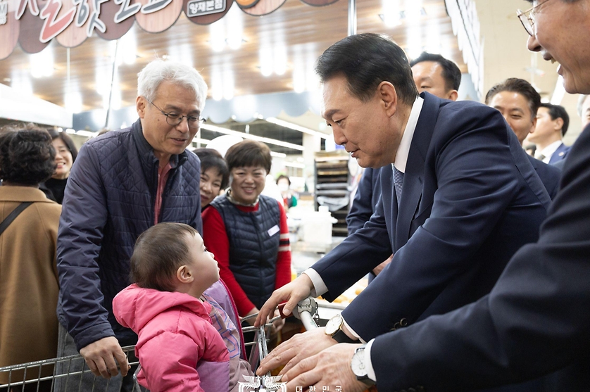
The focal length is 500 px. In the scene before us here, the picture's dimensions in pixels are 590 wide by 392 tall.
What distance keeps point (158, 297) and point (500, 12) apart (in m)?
7.90

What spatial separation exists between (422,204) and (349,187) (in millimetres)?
4302

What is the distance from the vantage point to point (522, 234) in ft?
4.09

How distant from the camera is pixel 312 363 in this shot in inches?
39.2

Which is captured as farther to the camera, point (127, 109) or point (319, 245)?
point (127, 109)

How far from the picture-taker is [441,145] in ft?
4.37

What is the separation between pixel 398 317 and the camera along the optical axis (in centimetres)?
116

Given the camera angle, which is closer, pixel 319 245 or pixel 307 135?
pixel 319 245

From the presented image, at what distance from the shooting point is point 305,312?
1.48 metres

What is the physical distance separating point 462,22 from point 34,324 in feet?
12.1

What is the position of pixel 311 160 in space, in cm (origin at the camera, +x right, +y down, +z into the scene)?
(54, -119, 1651)

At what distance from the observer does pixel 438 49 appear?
5997 millimetres

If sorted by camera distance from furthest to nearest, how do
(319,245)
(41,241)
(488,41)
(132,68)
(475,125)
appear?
1. (488,41)
2. (132,68)
3. (319,245)
4. (41,241)
5. (475,125)

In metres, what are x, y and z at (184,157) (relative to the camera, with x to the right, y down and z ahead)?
(-0.50, -0.17, 2.26)

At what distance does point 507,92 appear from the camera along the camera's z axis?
9.83ft

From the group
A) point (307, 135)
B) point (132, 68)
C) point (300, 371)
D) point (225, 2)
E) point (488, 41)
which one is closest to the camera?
point (300, 371)

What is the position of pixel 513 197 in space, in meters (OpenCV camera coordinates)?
(0.54, 0.00, 1.25)

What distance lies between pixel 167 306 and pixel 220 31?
4554 millimetres

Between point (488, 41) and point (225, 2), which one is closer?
point (225, 2)

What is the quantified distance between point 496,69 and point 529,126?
30.1 feet

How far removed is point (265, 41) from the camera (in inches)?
233

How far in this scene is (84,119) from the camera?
8.22 meters

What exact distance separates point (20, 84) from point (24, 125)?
6850 millimetres
